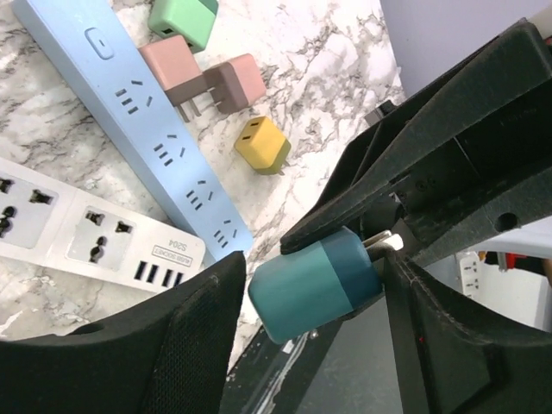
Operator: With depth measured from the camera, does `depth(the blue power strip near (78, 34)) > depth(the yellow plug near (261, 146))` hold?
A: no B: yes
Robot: A
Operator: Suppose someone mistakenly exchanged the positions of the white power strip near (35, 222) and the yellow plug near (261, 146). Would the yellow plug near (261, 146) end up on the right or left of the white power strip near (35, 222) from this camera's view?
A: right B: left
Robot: B
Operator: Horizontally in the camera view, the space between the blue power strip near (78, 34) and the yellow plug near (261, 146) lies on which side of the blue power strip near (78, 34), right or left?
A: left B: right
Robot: B
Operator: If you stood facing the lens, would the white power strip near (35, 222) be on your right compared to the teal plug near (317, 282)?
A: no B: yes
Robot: B
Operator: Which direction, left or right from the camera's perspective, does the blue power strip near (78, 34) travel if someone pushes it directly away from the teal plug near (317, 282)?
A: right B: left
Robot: B
